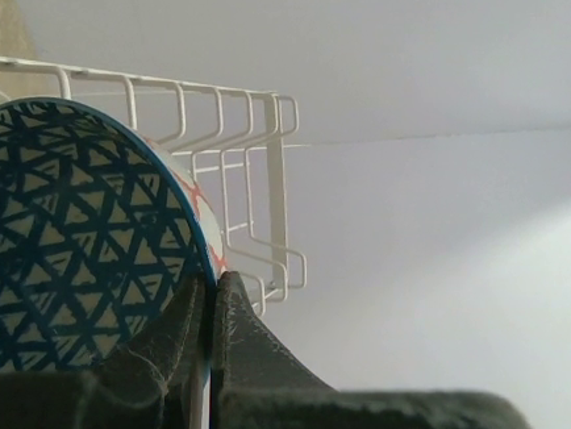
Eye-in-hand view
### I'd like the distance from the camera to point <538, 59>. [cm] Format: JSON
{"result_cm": 67.2}

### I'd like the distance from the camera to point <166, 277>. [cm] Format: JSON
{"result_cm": 17.0}

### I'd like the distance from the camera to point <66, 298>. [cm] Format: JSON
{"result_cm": 17.7}

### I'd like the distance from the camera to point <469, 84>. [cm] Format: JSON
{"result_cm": 71.3}

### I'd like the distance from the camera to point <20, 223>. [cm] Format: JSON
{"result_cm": 17.3}

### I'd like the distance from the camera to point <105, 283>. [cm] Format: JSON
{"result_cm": 17.6}

